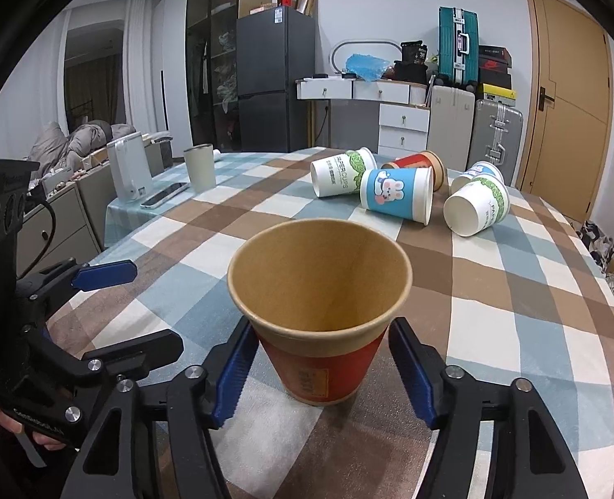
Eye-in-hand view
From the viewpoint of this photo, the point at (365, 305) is 13 cm away.
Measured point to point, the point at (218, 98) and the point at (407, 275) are 267 cm apart.
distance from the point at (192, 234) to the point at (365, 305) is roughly 25 cm
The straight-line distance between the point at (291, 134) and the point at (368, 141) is 67 cm.
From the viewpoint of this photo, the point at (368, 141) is 203 cm away.
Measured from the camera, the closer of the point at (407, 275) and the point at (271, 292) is the point at (407, 275).
